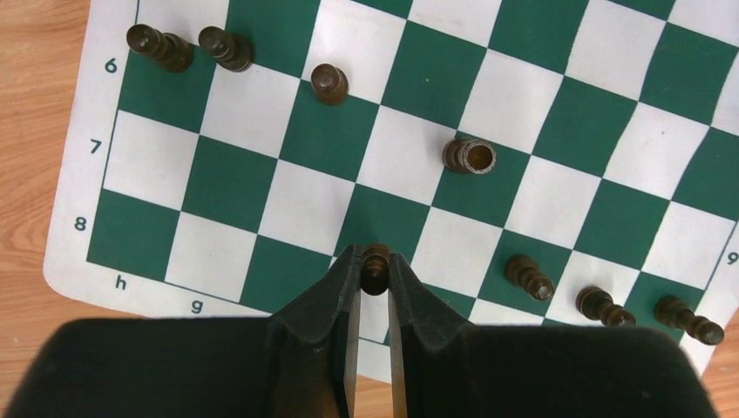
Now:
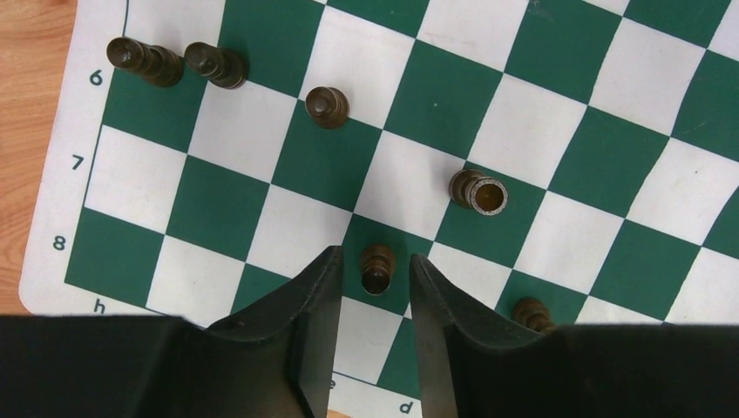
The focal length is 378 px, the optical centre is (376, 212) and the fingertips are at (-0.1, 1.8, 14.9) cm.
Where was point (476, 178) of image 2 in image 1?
[467, 142]
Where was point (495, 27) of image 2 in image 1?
[478, 7]
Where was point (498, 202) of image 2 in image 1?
[487, 162]
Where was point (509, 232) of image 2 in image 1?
[499, 193]
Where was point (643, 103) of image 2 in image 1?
[613, 71]
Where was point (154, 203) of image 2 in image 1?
[170, 182]
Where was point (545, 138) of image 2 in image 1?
[528, 107]
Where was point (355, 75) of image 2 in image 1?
[353, 55]
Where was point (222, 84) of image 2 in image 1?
[231, 66]
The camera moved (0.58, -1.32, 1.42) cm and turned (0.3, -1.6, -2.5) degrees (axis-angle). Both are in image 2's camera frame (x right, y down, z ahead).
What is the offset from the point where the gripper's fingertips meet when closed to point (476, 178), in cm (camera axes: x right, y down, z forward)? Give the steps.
In image 1: (467, 142)
Lens distortion: small
With the camera's turn undone = (467, 142) rotated by (-0.3, 1.6, 2.5) degrees = (481, 148)
Shift in y = 148 - 178 = -30 px
Pixels from centre = 148 - 212 = -64 px
Depth = (focal length · move down - pixels from centre · move ahead) / shift = (378 · (-1.32) - (-64) · 1.42) / (-30) = (-498.96 - (-90.88)) / (-30) = -408.08 / (-30) = 13.6 cm
Right of the camera = (x - centre x) · depth / focal length = (476 - 376) · 13.6 / 378 = 3.6 cm
Down from the camera = (y - centre y) · depth / focal length = (178 - 212) · 13.6 / 378 = -1.2 cm
Offset = (right, down, depth) - fingertips = (3.6, -1.2, 13.6) - (-0.1, 1.8, 14.9) = (3.7, -3.0, -1.3) cm
Between the fingers? no
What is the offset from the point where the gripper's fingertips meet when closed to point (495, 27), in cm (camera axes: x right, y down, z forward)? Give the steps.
In image 1: (478, 7)
Lens distortion: small
With the camera's turn undone = (478, 7) rotated by (-0.3, 1.6, 2.5) degrees = (498, 13)
Shift in y = 13 - 27 = -14 px
Pixels from centre = 13 - 212 = -199 px
Depth = (focal length · move down - pixels from centre · move ahead) / shift = (378 · (-1.32) - (-199) · 1.42) / (-14) = (-498.96 - (-282.58)) / (-14) = -216.38 / (-14) = 15.5 cm
Right of the camera = (x - centre x) · depth / focal length = (495 - 376) · 15.5 / 378 = 4.9 cm
Down from the camera = (y - centre y) · depth / focal length = (27 - 212) · 15.5 / 378 = -7.6 cm
Offset = (right, down, depth) - fingertips = (4.9, -7.6, 15.5) - (-0.1, 1.8, 14.9) = (5.0, -9.4, 0.6) cm
Between the fingers? no
